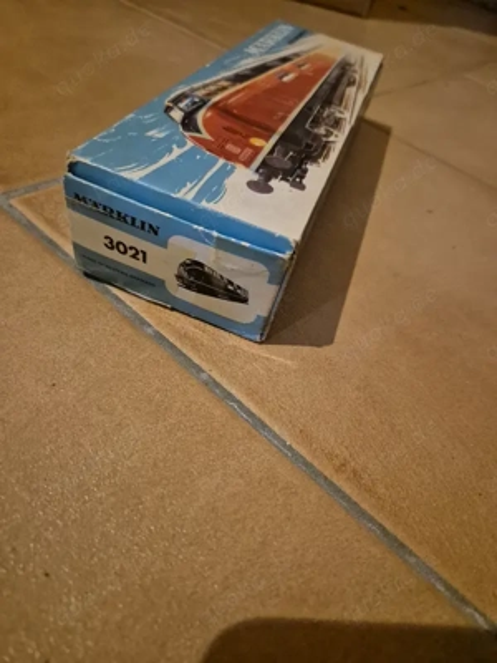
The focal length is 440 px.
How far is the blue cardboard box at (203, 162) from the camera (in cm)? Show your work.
Endpoints: (283, 22), (162, 305)
Real size ≈ 16.5 cm
Size in the image = sqrt((283 - 162)^2 + (305 - 22)^2) = 308 px
Depth = focal length * real size / size in the image = 440 * 16.5 / 308 = 23.6 cm
